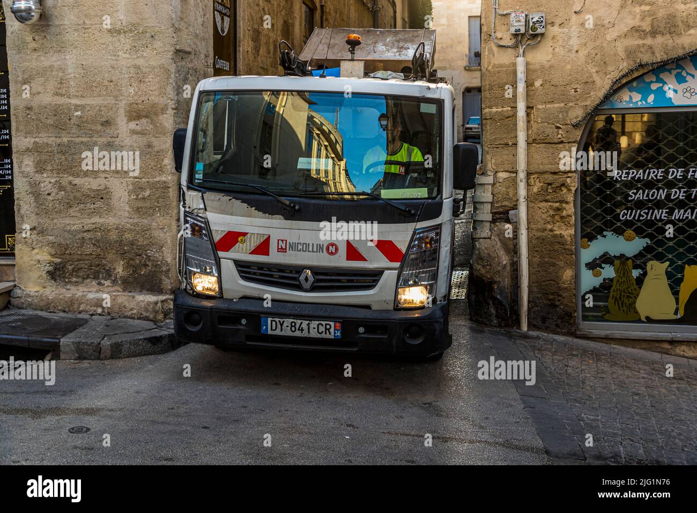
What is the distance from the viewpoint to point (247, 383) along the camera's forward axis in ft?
18.4

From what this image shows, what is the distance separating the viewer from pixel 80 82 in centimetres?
741

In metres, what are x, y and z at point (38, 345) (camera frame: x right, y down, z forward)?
(-2.66, 0.76, 6.45)

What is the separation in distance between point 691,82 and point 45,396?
6.47 m

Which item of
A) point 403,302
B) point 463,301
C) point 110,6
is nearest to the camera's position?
point 403,302

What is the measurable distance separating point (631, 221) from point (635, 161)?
0.61m

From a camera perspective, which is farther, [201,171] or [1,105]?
[1,105]

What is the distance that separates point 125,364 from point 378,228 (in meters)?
2.55

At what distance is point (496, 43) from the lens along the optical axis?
771 centimetres

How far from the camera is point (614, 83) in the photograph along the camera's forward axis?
7367mm

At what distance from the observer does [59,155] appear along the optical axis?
295 inches

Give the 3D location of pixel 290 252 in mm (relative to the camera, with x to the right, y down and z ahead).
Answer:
(-406, -28, 5242)

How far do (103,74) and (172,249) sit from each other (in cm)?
184

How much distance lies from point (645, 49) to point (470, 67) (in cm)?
2560

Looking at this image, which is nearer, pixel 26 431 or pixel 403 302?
pixel 26 431

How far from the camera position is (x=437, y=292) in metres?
5.37

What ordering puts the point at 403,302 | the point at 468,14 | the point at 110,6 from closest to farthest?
the point at 403,302, the point at 110,6, the point at 468,14

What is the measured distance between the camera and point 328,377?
19.2ft

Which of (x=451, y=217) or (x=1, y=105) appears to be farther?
(x=1, y=105)

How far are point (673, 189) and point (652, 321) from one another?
4.44 feet

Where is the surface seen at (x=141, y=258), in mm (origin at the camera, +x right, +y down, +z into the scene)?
(-2057, 24, 7473)

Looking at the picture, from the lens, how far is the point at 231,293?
5328 mm

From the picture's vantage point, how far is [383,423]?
485 centimetres
